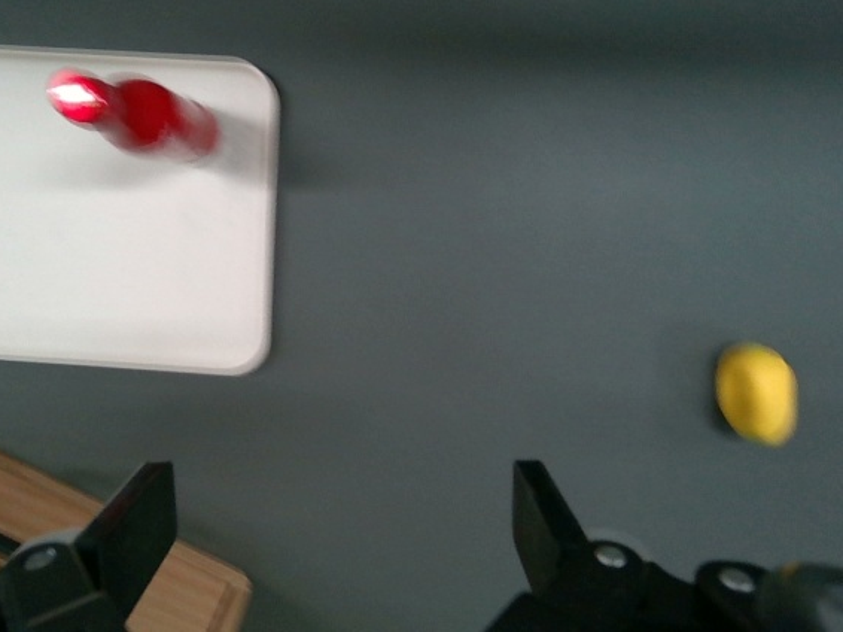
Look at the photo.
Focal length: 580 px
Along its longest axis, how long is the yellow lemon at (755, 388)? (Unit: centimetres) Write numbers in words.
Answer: Eight centimetres.
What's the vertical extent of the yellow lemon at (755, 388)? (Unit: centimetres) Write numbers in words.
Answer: Five centimetres.
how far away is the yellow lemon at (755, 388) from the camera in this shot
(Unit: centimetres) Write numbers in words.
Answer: Forty-seven centimetres.
